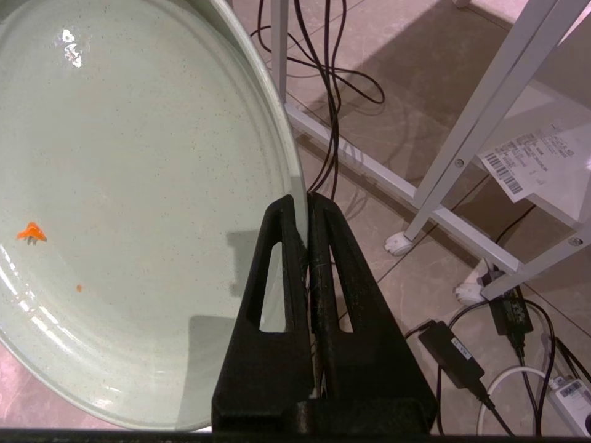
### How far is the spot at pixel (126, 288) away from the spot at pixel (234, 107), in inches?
4.2

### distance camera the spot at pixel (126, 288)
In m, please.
0.191

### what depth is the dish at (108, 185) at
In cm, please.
17.7

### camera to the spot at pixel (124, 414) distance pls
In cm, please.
17.5

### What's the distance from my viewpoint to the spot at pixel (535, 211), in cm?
91.5

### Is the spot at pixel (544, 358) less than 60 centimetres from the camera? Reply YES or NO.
NO

